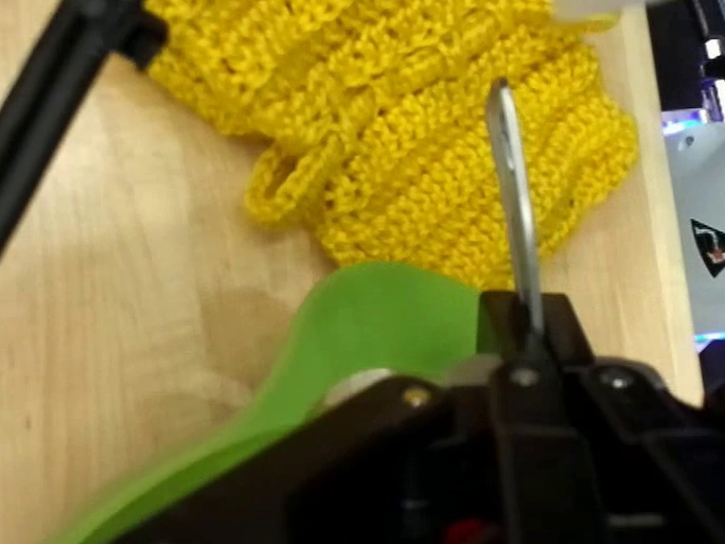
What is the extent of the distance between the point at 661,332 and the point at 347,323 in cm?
20.7

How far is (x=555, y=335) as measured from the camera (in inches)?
5.72

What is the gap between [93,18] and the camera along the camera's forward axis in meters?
0.106

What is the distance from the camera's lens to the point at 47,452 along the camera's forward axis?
0.802 feet

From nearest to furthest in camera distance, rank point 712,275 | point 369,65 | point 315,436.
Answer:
point 315,436 < point 369,65 < point 712,275

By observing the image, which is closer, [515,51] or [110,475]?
[110,475]

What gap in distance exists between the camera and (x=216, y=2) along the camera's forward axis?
23.3 cm

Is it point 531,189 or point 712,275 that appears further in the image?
point 712,275

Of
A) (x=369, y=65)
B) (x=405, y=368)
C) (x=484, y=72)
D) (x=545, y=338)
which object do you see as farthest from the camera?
(x=484, y=72)

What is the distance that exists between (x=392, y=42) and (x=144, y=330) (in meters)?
0.129

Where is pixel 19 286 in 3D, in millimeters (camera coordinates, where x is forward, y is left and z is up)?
(245, 106, -5)

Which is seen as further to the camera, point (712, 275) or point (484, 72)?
point (712, 275)

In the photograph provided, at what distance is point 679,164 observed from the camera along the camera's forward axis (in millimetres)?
485

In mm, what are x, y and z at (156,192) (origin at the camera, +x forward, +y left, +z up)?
(265, 69, 27)

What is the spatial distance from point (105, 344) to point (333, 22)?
0.129 metres

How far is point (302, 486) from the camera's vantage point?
0.099 metres

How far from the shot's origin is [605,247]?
342mm

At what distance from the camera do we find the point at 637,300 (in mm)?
347

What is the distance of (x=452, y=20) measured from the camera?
0.272m

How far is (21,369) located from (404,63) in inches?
6.39

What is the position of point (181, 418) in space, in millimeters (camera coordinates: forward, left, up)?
(262, 60, -49)

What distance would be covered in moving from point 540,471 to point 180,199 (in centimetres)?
19.8

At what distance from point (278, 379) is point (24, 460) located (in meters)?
0.104
